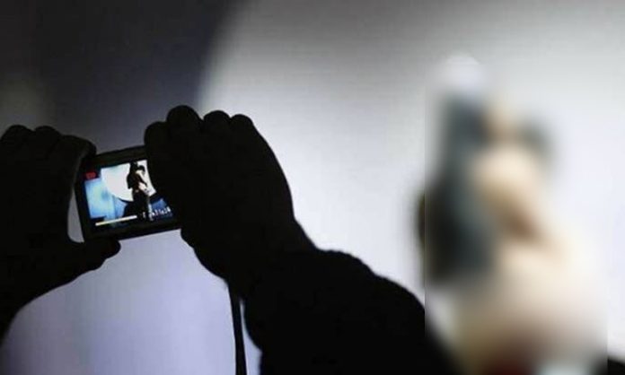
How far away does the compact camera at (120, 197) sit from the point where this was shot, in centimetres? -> 88.4
